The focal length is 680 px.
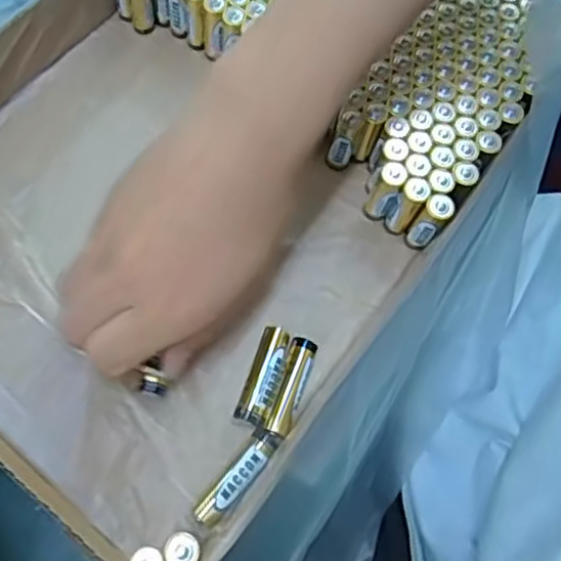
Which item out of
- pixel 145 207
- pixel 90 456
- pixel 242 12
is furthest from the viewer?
pixel 242 12

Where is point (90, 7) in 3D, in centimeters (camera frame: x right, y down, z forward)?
(-11.6, -16.6, 39.2)

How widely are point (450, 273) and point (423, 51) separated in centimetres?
12.6

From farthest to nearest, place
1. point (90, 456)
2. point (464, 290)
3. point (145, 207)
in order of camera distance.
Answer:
point (464, 290) > point (90, 456) > point (145, 207)

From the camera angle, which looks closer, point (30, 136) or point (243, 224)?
point (243, 224)

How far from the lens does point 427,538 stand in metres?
0.430

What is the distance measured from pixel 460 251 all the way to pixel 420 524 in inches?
6.57

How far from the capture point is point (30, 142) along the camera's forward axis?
377 mm

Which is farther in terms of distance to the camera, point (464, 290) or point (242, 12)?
point (464, 290)

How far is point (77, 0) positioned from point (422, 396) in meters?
0.321

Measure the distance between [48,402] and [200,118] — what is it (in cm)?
16.1

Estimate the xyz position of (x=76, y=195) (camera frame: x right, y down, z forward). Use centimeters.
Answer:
(-11.3, -4.8, 36.9)

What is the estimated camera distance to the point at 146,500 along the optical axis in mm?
336

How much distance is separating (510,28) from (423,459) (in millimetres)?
264

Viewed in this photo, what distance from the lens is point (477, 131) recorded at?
1.188ft

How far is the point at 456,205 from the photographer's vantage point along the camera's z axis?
1.142 feet

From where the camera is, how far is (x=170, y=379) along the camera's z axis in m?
0.334

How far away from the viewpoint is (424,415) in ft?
1.459

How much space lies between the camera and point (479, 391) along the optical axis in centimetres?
43.5

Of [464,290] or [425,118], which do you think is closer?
[425,118]

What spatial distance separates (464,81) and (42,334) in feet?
0.869

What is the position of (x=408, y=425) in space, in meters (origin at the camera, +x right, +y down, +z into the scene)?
(0.079, 0.088, 0.446)

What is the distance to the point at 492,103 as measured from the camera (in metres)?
0.369
